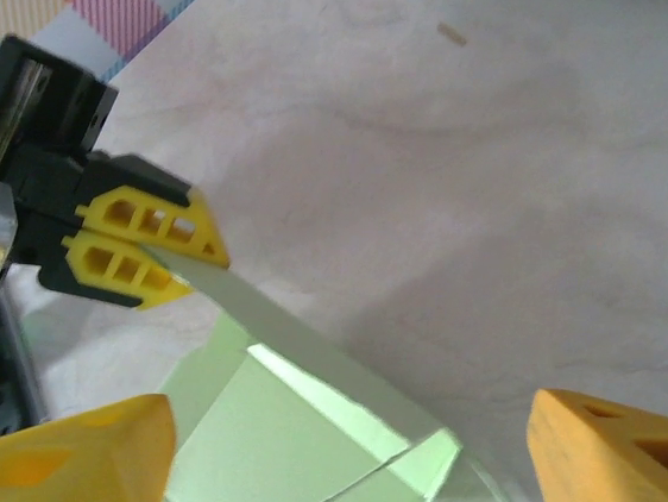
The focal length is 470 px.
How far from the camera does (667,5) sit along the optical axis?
0.324 m

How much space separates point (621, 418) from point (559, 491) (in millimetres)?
18

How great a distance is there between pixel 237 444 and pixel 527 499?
0.178m

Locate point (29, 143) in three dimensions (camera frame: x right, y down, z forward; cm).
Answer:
(-10.4, -3.7, 15.9)

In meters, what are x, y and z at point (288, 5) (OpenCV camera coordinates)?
(-0.052, -0.278, 0.521)

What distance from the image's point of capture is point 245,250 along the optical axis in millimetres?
383

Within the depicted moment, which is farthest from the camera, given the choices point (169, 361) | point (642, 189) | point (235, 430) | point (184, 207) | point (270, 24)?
point (270, 24)

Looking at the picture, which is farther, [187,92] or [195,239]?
[187,92]

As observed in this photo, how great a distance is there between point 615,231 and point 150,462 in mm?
279

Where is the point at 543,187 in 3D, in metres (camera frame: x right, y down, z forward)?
(0.138, -0.042, 0.302)

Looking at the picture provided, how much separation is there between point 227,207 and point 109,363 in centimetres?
16.1

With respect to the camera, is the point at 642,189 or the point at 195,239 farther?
the point at 642,189

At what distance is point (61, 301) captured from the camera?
1.472 feet

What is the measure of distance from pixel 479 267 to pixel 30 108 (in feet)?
0.811

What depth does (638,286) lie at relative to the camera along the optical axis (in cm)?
25.4

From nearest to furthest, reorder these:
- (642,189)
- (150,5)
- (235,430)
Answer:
(642,189), (235,430), (150,5)

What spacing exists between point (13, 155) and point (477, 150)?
280mm

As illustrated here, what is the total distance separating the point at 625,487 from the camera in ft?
0.203

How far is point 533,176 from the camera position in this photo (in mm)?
309

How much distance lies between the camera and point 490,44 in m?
0.375

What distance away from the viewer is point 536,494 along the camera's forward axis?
0.233m

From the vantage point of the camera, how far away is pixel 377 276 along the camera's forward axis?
324 millimetres

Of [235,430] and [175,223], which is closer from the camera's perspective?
[175,223]
